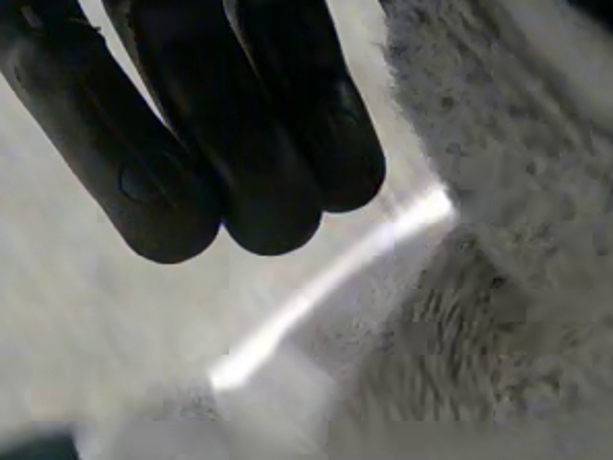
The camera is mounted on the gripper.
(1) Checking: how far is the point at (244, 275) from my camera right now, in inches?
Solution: 23.5 inches
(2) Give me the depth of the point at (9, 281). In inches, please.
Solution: 21.6 inches
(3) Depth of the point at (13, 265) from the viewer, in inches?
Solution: 21.7 inches
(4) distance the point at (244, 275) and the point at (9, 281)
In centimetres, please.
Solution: 15.9 centimetres
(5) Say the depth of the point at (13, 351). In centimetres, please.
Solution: 54.7 centimetres
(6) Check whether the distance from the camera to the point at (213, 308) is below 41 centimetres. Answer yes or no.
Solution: no
